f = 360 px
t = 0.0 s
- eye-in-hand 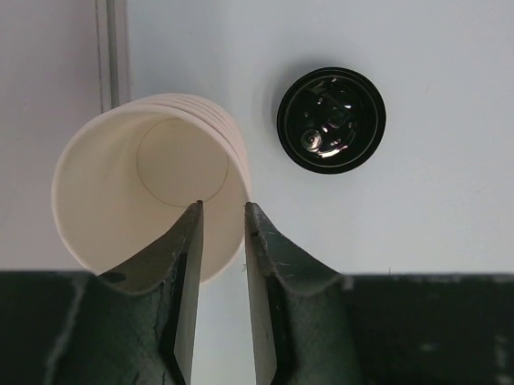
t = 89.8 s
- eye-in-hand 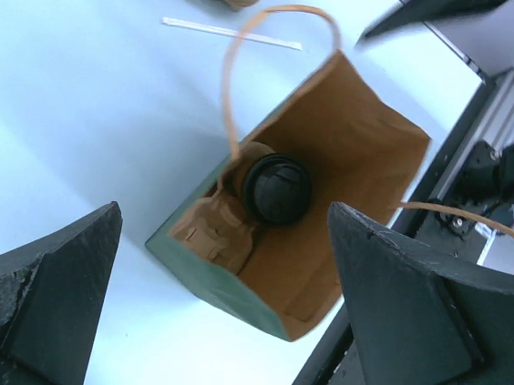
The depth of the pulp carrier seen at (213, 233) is 0.49 meters.
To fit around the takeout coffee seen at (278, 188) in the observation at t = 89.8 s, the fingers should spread 0.09 meters.
